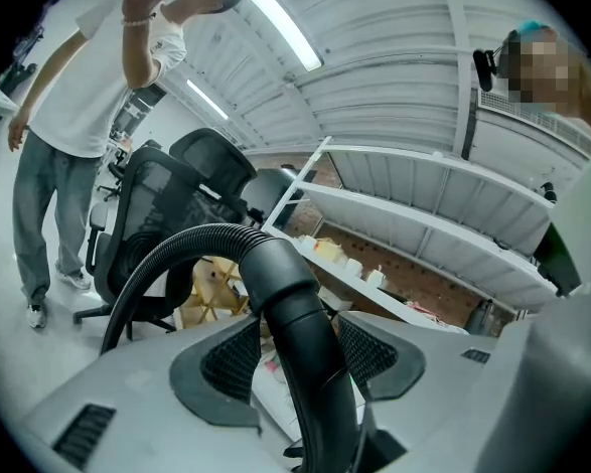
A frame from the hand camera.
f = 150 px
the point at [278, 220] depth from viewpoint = 1.3 metres
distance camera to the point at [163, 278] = 0.5 metres
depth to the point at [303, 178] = 1.2 metres
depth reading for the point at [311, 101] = 1.9 metres
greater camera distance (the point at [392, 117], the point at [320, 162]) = the point at [320, 162]
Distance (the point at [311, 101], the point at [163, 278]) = 2.7 metres
